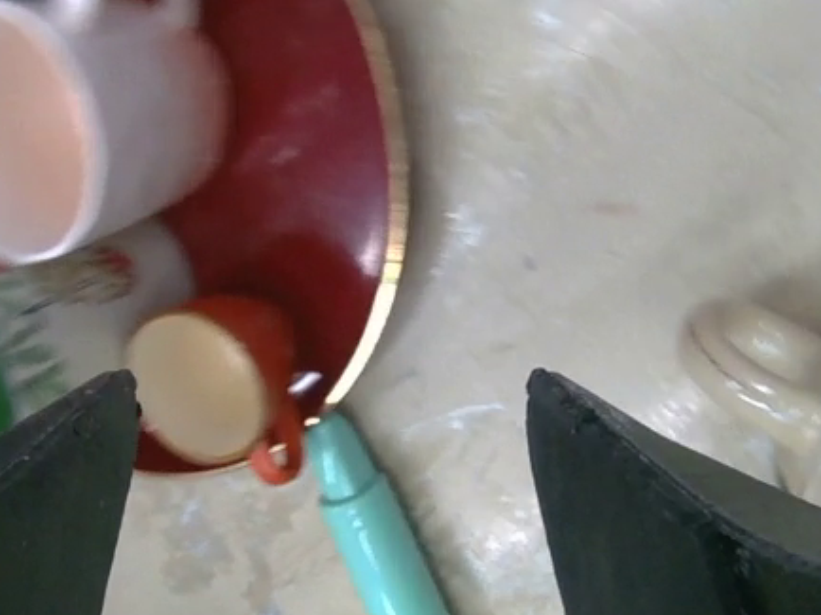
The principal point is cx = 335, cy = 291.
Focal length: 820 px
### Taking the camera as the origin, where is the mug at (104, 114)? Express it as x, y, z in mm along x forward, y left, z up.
[254, 71, 55]

